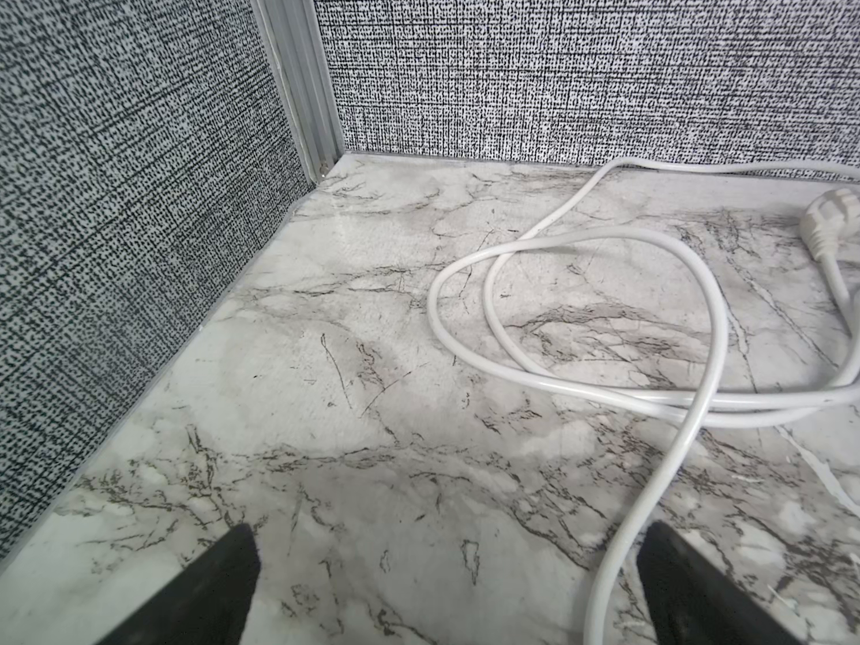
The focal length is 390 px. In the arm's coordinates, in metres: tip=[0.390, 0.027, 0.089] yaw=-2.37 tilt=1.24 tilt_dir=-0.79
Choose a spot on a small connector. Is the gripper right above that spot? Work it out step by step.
Small connector: pixel (842, 210)
Where the gripper would land: (450, 608)
Error right in the image ≈ 0.279 m
Error up in the image ≈ 0.210 m
Image right, in the arm's axes = (cos(yaw), sin(yaw)) = (cos(-2.37), sin(-2.37)) = (-0.717, -0.697)
Image up, in the arm's axes = (-sin(yaw), cos(yaw)) = (0.697, -0.717)
Move = error right · image right + error up · image up = 0.279 · (-0.717, -0.697) + 0.210 · (0.697, -0.717) = (-0.054, -0.345) m
Target = tip + move = (0.390, 0.027) + (-0.054, -0.345) = (0.336, -0.318) m
Distance to move = √((-0.054)² + (-0.345)²) = 0.349 m
Lined up (within 0.02 m)? 0.349 ≥ 0.02, so no
